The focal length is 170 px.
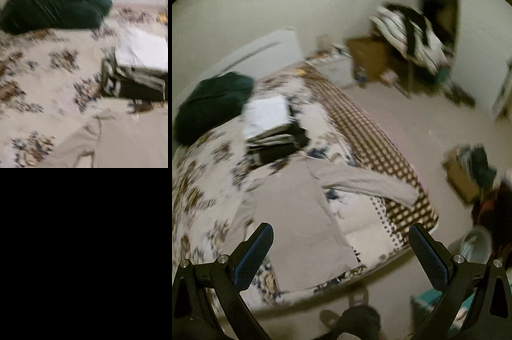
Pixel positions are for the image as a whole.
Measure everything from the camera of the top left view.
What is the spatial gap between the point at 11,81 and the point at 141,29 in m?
1.034

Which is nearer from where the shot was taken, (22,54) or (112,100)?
(112,100)

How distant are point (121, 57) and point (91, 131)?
34.6cm

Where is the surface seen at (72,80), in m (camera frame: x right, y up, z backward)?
(-0.066, 0.021, -0.935)

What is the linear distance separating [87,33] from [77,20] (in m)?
0.142

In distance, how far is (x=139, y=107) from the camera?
74.2 centimetres

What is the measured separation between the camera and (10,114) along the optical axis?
83.6 cm

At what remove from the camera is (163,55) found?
729 mm

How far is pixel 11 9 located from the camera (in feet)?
4.544

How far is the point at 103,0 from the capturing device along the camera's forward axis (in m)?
1.418

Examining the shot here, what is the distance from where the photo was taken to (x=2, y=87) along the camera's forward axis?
3.281 ft

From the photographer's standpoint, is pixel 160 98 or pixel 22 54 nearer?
pixel 160 98

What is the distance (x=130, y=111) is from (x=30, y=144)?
0.474 metres

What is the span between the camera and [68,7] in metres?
1.258

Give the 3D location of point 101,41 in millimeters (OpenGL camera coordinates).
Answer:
(116, 311, -1178)

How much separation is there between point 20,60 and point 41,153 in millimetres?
752

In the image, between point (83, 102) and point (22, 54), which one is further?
point (22, 54)

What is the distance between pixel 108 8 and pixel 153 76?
1008mm

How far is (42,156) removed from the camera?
0.644 m

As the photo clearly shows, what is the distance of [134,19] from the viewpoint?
1427mm

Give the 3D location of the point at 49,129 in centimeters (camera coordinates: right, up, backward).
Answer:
(-15.9, -20.0, -73.4)
